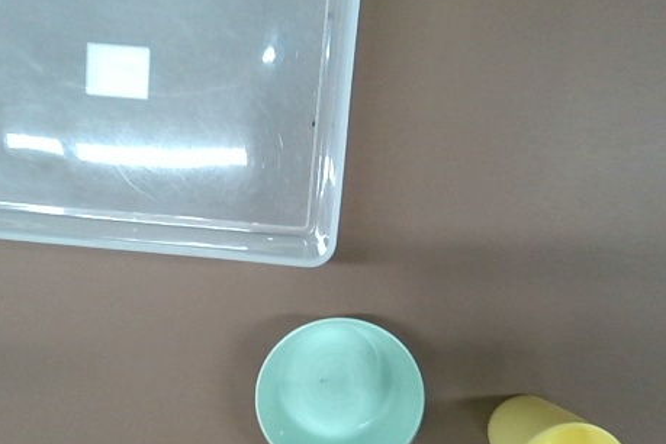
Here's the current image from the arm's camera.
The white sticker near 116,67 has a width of 4.7 centimetres.
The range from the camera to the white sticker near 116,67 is 40.6 centimetres.
